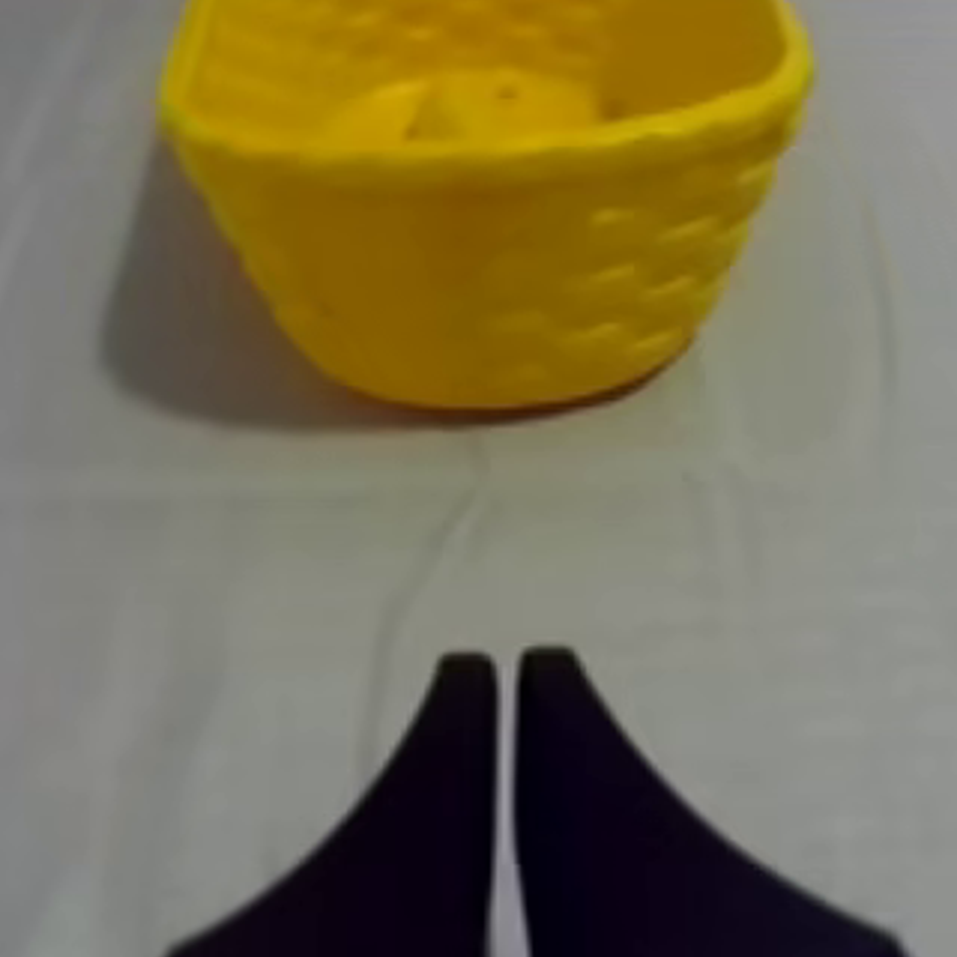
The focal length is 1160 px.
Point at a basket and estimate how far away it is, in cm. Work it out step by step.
Position in the image: (503, 282)
Endpoints: (177, 159), (779, 159)
Size in pixels = 779 - 177 = 602 px
Real size ≈ 17.0 cm
Depth = focal length * real size / size in pixels = 1160 * 17.0 / 602 = 32.8 cm
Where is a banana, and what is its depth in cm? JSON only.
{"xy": [462, 109], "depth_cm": 47.9}
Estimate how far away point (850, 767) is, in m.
0.293
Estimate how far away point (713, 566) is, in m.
0.340
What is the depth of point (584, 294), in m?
0.328
